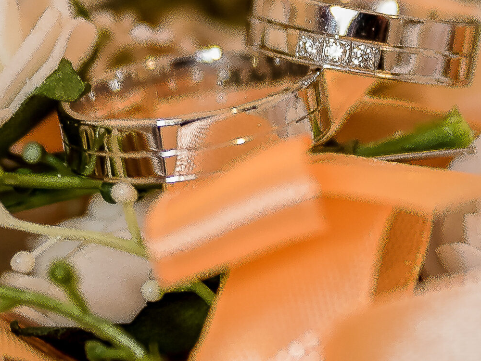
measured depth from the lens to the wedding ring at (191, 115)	9 centimetres
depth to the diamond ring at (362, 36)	10 centimetres
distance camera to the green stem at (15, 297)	8 centimetres
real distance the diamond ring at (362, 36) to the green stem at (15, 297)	4 centimetres
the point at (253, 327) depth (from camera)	8 centimetres
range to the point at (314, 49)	10 centimetres
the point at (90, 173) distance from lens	9 centimetres
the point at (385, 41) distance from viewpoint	10 centimetres
